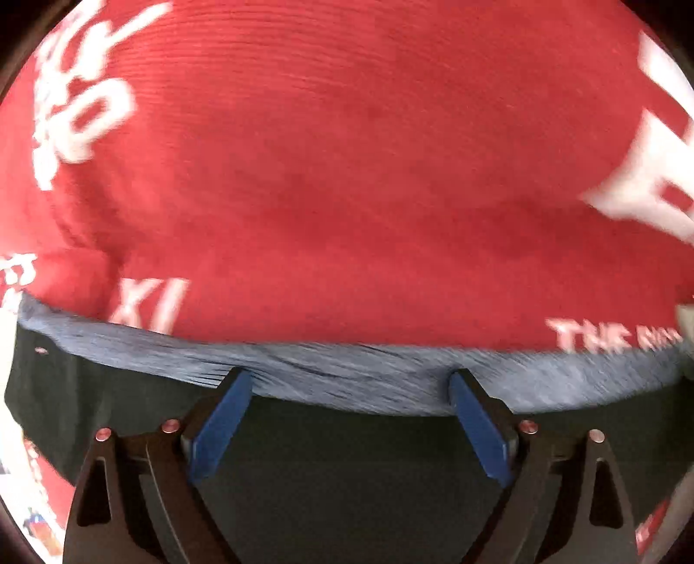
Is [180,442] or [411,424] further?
[411,424]

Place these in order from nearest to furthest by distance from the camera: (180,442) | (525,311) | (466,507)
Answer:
(180,442), (466,507), (525,311)

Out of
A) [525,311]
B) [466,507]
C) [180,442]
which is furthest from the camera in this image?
[525,311]

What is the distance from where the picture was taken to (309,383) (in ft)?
0.44

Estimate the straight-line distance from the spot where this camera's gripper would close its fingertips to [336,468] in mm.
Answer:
54

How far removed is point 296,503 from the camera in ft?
0.35

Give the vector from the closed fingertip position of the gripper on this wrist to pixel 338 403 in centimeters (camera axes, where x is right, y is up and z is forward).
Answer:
(-0.6, -2.0, 0.1)

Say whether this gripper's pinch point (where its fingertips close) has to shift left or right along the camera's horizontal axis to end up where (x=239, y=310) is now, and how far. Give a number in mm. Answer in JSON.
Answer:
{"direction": "left", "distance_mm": 66}

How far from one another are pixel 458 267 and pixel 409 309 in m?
0.04

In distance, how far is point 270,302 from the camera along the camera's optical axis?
0.15m

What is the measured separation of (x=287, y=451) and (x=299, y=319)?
72 mm

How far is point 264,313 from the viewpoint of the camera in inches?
5.89

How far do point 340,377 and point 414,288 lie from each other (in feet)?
0.20

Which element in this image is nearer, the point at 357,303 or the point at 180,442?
the point at 180,442

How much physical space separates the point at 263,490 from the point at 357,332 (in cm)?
10.2

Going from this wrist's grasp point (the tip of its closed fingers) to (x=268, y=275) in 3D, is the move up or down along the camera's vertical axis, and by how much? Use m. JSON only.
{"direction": "up", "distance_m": 0.047}

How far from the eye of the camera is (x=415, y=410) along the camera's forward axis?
0.13 metres

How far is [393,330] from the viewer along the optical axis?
5.60 inches

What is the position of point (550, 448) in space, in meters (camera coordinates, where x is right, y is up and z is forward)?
(0.061, -0.046, 0.055)

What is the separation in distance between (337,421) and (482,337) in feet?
0.30

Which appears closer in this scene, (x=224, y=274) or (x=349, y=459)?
(x=349, y=459)

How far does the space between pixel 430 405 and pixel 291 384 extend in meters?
0.07

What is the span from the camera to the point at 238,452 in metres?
0.12

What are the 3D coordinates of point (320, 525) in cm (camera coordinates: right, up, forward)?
(-1.6, -12.0, 10.3)

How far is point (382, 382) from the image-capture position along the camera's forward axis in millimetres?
132

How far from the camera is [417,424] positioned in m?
0.13

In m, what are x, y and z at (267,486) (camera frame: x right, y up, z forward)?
(-0.044, -0.099, 0.110)
